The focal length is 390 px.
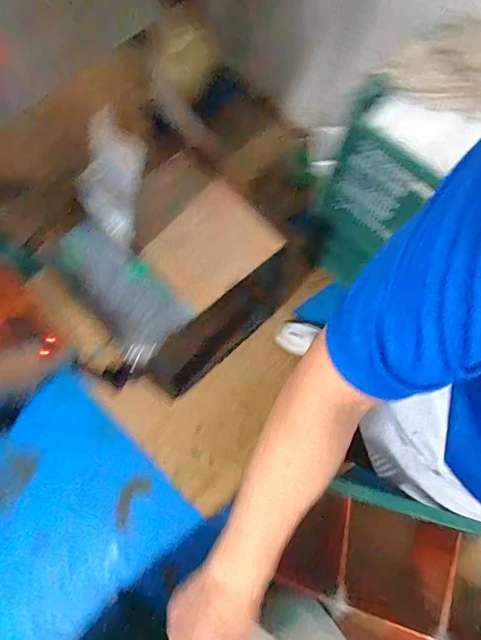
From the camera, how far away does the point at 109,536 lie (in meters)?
1.081

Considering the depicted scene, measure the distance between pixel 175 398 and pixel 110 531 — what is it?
1.326ft

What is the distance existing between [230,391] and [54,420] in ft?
1.795

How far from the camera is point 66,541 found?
1.107 metres

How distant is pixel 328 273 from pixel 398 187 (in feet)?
1.564

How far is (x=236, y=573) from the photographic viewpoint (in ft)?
1.122

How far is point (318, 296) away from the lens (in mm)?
1280

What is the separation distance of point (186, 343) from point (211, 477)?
1.342 ft

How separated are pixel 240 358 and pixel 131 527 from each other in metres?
0.570

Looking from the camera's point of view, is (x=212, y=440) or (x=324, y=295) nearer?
(x=212, y=440)

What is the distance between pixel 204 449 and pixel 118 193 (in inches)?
30.89

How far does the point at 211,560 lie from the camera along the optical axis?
0.355 metres

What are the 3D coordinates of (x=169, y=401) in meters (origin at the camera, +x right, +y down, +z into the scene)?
(-0.215, 0.246, 1.165)

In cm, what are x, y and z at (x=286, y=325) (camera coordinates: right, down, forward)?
(14.6, 1.7, 123.8)

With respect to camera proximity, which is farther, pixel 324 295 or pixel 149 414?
pixel 324 295

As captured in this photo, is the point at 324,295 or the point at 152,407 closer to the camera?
the point at 152,407

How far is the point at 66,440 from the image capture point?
1.173 m

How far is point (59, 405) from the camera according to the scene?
46.03 inches

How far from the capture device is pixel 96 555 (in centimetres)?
105.3

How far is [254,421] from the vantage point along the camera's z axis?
1.189 m

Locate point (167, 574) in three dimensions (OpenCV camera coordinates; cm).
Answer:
(-19.2, 67.0, 101.7)
